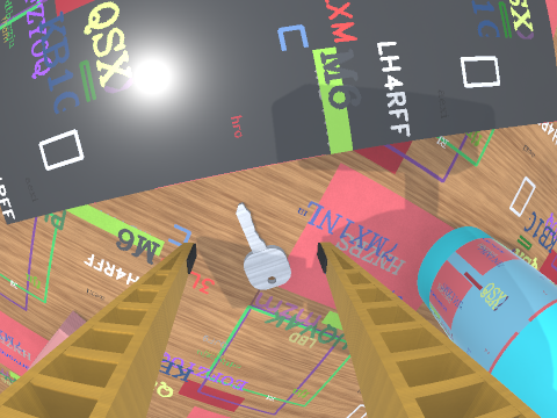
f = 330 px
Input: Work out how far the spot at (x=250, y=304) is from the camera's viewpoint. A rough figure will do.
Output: 15 cm
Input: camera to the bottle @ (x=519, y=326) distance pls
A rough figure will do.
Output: 8 cm
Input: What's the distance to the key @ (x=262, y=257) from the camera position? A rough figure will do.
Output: 14 cm
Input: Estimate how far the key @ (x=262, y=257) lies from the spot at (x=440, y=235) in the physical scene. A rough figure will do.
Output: 9 cm
